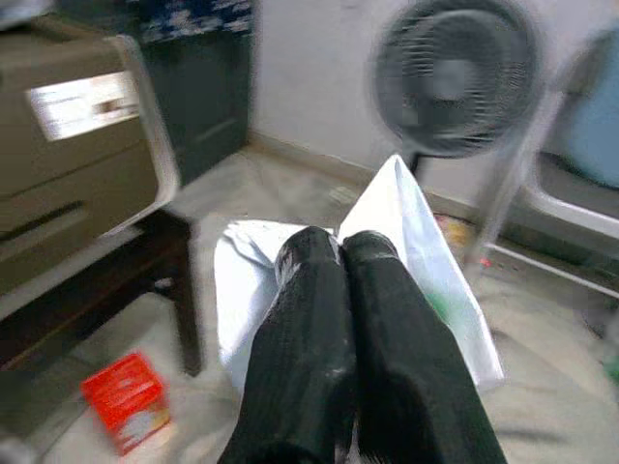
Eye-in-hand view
1. Which is nearer to us in this shot, the red packet near (127, 400) or the white wrapper near (416, 233)?
The white wrapper.
2. Distance of the spot at (124, 267) from the lens?
555 millimetres.
3. From the camera's viewpoint, is the spot at (26, 136) closer in than the spot at (144, 409)?
Yes.
4. What is the depth value of the spot at (563, 92)?
1048 millimetres.
5. What's the distance to the spot at (120, 398) from the camera position?
712 millimetres.
6. How far back from the lens is the spot at (545, 444)?
845 millimetres.
7. Compute the depth of the spot at (592, 343) in camera coordinates.
1073 millimetres.
